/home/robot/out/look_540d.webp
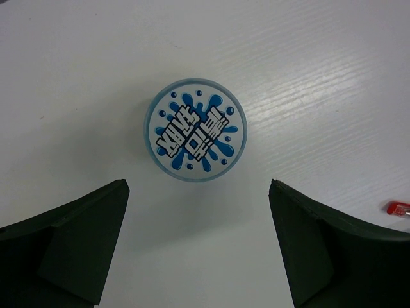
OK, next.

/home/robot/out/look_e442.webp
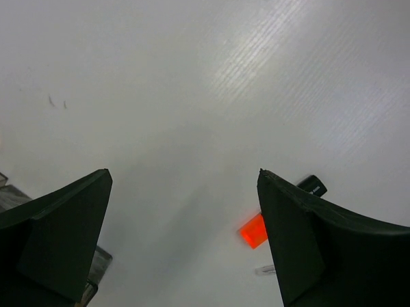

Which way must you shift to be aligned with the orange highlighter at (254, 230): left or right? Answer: right
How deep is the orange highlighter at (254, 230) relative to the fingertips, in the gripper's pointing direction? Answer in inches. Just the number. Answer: 1.3
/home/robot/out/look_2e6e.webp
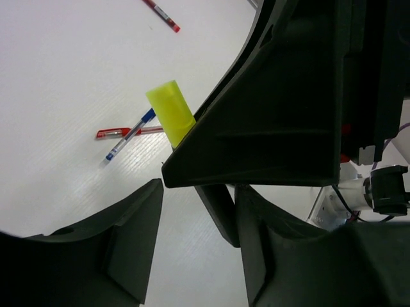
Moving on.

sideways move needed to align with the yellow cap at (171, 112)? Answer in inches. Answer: left 0.4
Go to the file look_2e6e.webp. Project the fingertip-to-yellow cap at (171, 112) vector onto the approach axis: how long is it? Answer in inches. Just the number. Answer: 0.5
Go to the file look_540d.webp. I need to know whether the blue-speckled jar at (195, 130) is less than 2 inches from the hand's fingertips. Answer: yes
